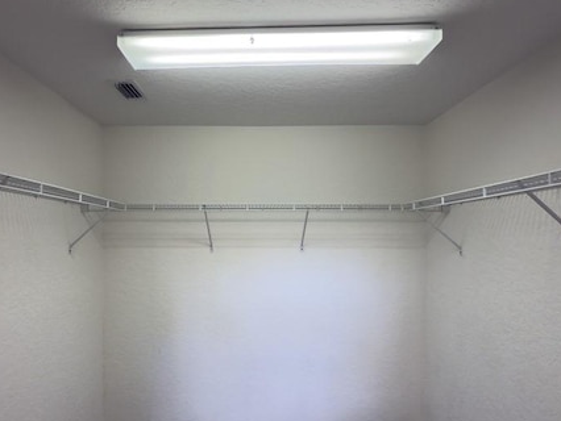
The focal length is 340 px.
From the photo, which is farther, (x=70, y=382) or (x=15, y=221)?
(x=70, y=382)

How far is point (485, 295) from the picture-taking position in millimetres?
1922

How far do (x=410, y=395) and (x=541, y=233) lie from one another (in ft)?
5.10

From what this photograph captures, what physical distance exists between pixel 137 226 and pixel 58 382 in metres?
1.12

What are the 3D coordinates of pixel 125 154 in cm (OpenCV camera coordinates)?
(-117, -41, 245)

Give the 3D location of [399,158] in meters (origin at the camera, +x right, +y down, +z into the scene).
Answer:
(0.85, -0.36, 2.66)

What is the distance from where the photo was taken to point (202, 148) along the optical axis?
2.51m

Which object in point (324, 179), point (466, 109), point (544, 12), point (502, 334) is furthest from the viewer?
point (324, 179)

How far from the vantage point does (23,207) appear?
1.53 metres

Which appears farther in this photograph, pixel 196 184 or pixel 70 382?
pixel 196 184

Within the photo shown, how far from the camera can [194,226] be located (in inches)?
96.8

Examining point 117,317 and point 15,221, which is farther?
point 117,317

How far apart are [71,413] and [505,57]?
3.00m

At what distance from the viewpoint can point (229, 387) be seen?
2.38m

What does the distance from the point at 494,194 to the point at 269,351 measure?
1.73m

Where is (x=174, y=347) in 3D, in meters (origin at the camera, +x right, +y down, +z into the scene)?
(-0.80, 1.03, 2.36)

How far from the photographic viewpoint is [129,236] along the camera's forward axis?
2413mm

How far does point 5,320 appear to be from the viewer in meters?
1.36

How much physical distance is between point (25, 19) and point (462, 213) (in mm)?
2362

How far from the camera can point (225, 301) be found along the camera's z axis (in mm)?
2438

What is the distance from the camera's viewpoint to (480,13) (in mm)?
1404

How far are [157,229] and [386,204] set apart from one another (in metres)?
1.67

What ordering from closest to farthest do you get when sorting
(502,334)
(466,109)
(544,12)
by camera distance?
(544,12) < (502,334) < (466,109)
